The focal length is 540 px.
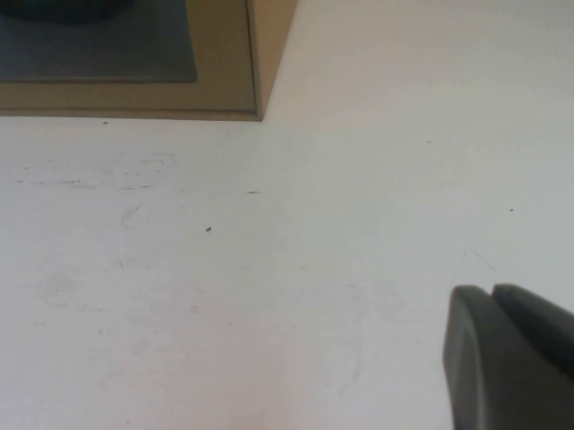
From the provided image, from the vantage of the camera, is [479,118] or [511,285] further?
[479,118]

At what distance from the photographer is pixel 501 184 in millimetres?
366

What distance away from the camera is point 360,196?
0.367 metres

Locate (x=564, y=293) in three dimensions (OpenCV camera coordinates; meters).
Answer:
(0.152, 0.039, 0.292)

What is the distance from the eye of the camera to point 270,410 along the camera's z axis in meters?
0.251

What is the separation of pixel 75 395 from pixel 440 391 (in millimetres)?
174

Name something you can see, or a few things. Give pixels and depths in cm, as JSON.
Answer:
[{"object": "white table", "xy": [315, 224], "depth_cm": 34.8}]

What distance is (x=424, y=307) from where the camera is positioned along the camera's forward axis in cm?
29.1

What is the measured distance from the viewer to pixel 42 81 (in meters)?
0.455

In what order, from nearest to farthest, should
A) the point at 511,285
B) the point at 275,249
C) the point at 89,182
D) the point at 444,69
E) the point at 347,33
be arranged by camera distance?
the point at 511,285
the point at 275,249
the point at 89,182
the point at 444,69
the point at 347,33

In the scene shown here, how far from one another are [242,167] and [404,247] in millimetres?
140

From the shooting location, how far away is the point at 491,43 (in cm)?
53.6

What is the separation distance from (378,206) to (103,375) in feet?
0.642

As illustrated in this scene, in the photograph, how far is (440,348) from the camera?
271mm

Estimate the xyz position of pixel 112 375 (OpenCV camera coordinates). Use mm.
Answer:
(-83, 77, 272)

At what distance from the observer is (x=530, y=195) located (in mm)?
355

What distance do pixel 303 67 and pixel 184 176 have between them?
0.635 ft

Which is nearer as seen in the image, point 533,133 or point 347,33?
point 533,133
